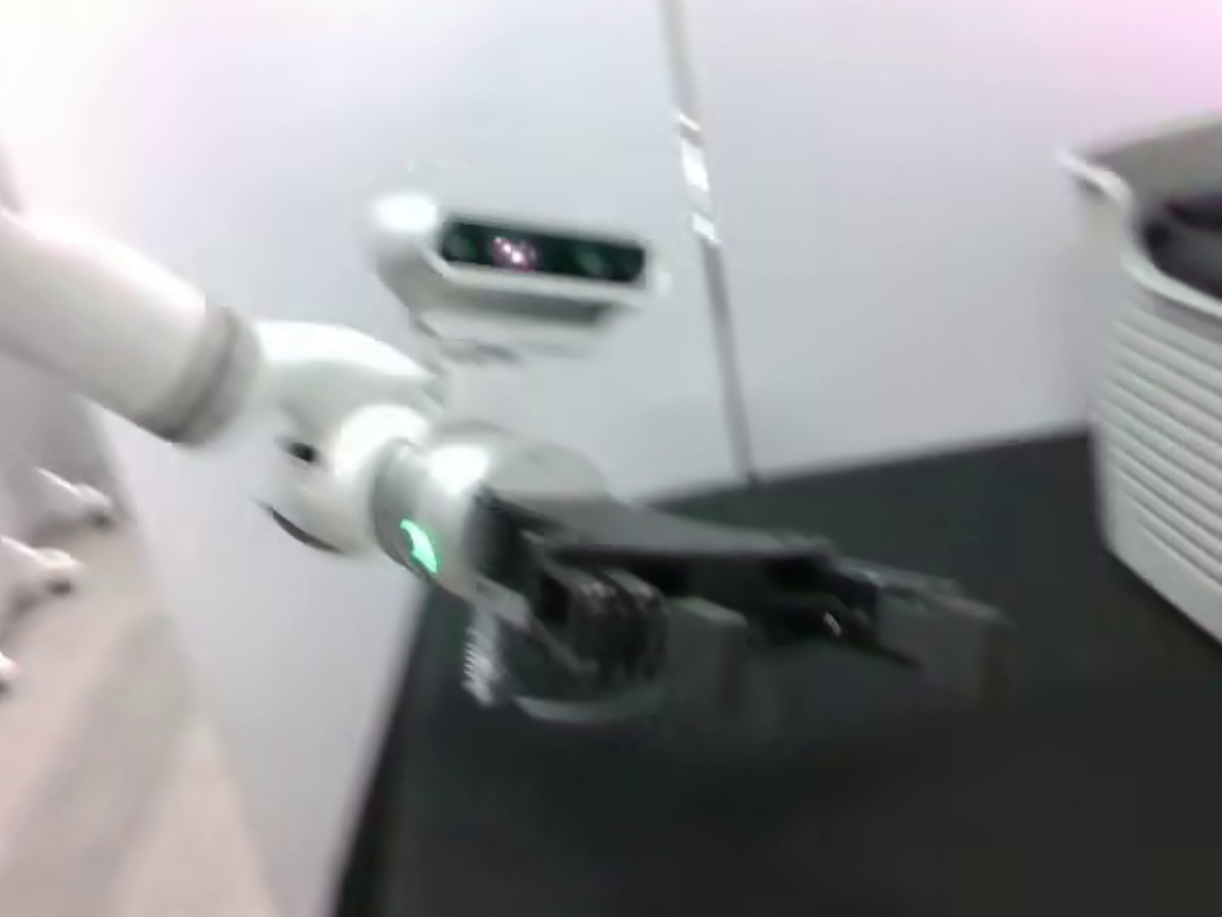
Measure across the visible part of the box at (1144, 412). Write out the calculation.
Real span ≈ 20.1 cm
Opposite edges: (1144, 138), (1144, 579)
Apparent span = 579 - 138 = 441 px
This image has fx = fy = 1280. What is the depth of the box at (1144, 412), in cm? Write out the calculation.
Distance = focal length · real span / apparent span = 1280 · 20.1 / 441 = 58.3 cm
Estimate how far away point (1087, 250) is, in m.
0.568
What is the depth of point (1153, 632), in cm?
57.1
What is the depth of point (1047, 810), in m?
0.479
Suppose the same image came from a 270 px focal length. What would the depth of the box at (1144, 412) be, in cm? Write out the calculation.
Distance = focal length · real span / apparent span = 270 · 20.1 / 441 = 12.3 cm
